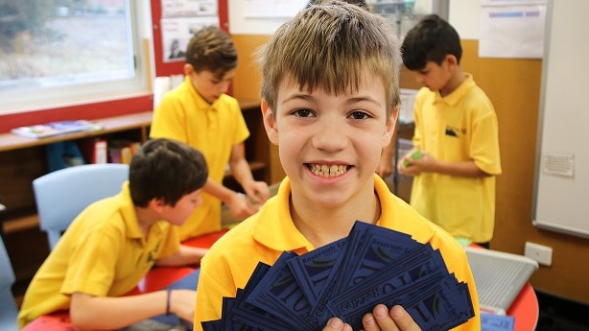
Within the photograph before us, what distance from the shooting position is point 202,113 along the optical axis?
97.5 inches

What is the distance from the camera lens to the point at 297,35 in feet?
2.98

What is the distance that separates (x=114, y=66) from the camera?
3.98 meters

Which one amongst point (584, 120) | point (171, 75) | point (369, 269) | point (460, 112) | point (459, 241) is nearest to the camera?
point (369, 269)

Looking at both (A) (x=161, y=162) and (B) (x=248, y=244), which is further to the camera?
(A) (x=161, y=162)

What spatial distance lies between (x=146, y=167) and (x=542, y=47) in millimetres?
2094

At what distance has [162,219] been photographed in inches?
71.4

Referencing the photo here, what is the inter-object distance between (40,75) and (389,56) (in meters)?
3.25

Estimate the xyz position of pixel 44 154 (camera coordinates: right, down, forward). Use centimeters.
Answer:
(-153, -6, 345)

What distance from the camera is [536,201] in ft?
9.85

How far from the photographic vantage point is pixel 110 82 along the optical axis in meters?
3.92

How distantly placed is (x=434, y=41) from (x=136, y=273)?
1.40 m

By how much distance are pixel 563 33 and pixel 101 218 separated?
2.25 m

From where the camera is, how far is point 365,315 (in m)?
0.76

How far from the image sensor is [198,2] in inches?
163

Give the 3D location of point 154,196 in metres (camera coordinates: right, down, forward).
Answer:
(-0.42, 0.09, 1.72)

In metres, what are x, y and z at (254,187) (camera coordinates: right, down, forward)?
(-0.17, 0.09, 2.39)

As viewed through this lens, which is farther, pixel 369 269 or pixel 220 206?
pixel 220 206

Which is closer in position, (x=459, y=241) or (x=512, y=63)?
(x=459, y=241)

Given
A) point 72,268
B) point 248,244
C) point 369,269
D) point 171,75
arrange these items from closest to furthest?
point 369,269 → point 248,244 → point 72,268 → point 171,75

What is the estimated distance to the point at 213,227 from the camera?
2.39 metres

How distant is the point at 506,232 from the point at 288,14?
2043 millimetres

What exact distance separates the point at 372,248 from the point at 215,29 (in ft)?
6.32
